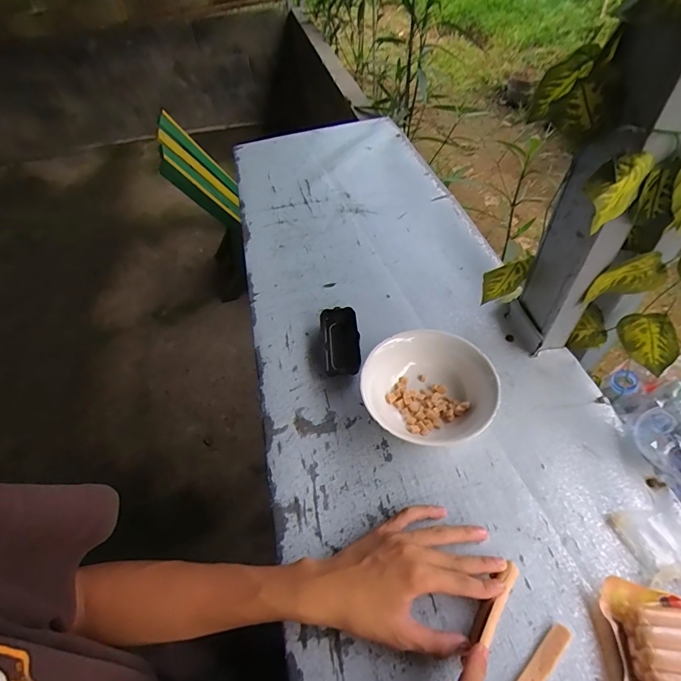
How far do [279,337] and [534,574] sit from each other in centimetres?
41.4

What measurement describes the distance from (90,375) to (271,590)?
1486 mm

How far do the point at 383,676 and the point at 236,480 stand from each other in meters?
0.936

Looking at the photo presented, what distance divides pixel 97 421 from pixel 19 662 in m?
1.335

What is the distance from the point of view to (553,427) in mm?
474

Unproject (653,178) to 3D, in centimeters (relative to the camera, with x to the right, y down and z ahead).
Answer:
(27.6, -14.2, 35.5)

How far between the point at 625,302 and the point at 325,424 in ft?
1.298

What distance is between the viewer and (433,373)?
1.689 feet

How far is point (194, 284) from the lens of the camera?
183.5 cm

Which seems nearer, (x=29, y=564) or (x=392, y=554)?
(x=29, y=564)

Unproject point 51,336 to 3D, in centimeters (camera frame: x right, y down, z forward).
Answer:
(-119.4, -1.7, 166.9)

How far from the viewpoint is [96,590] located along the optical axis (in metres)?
0.351

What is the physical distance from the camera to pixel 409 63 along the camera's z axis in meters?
1.386

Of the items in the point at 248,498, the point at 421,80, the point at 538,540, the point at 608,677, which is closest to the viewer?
the point at 608,677

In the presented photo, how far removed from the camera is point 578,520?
0.411m

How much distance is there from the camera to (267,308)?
63.9cm

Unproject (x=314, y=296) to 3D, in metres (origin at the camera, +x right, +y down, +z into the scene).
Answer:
(-0.042, -0.071, 0.649)

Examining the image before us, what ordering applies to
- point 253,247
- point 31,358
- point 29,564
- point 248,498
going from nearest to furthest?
point 29,564 → point 253,247 → point 248,498 → point 31,358

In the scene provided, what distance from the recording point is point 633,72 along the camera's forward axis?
33.1 cm

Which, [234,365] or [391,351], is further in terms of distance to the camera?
[234,365]

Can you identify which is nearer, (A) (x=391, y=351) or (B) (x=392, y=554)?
(B) (x=392, y=554)

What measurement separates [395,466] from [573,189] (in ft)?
1.166

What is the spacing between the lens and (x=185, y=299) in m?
1.767
